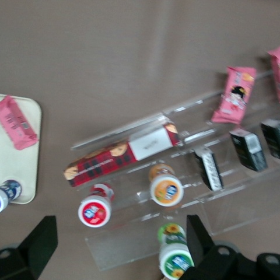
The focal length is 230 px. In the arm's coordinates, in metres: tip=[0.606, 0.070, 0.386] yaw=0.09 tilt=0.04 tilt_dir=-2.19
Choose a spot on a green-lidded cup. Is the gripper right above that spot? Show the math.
Green-lidded cup: pixel (175, 257)
Going straight down, the gripper lands at: (137, 144)
Offset right in the image ≈ 0.057 m
Offset up in the image ≈ -0.154 m
Image right, in the arm's axes = (cos(yaw), sin(yaw)) = (cos(0.09), sin(0.09)) = (0.996, 0.090)
Image up, in the arm's axes = (-sin(yaw), cos(yaw)) = (-0.090, 0.996)
Move = offset right × image right + offset up × image up = 0.057 × (0.996, 0.090) + (-0.154) × (-0.090, 0.996) = (0.071, -0.148) m
Goal = tip + move = (0.606, 0.070) + (0.071, -0.148) = (0.677, -0.078) m
Distance to move = √(0.071² + (-0.148)²) = 0.164 m
Lined up (within 0.02 m)? 0.164 ≥ 0.02, so no
